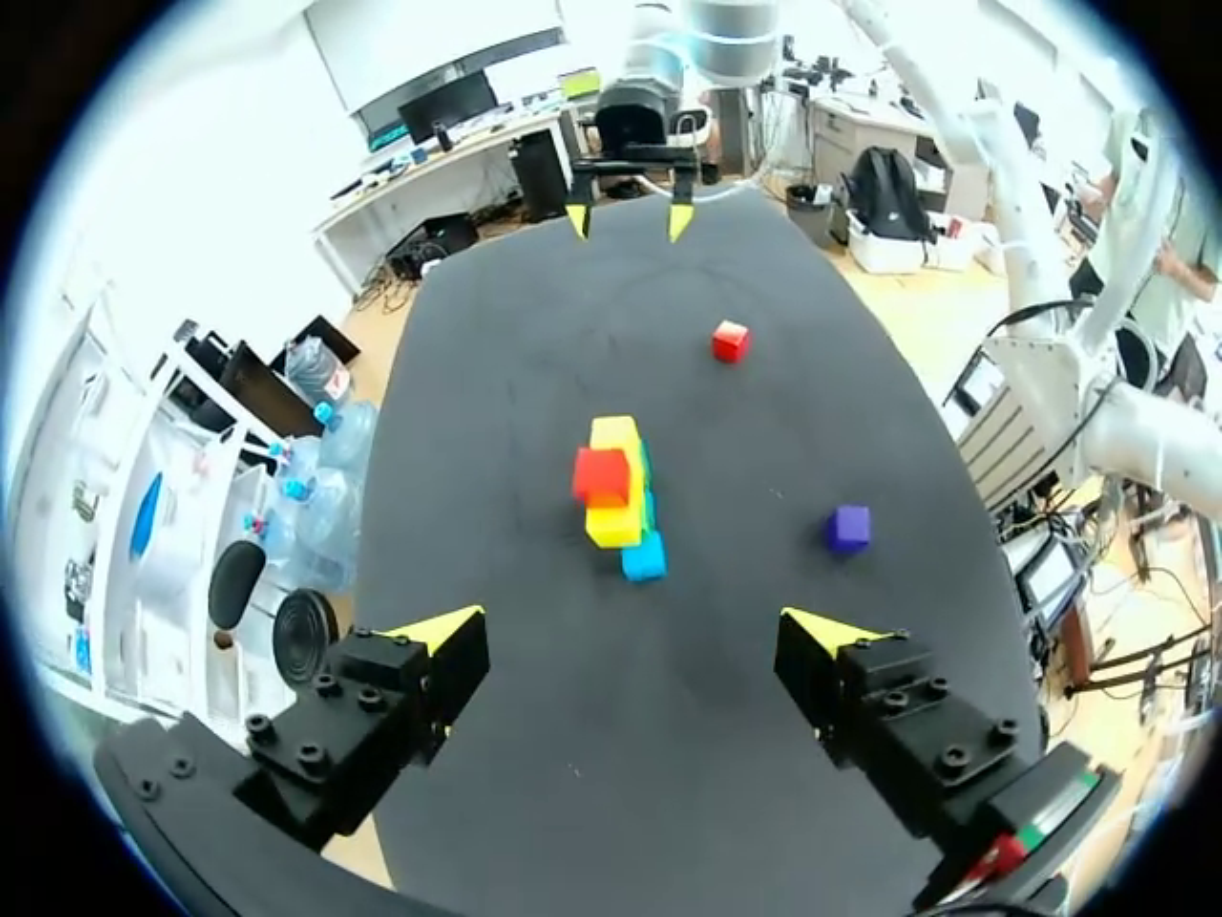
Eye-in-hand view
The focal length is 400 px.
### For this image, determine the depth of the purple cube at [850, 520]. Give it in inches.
11.4 inches

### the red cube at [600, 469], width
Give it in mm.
35 millimetres

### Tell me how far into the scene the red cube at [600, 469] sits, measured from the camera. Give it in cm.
25.1 centimetres

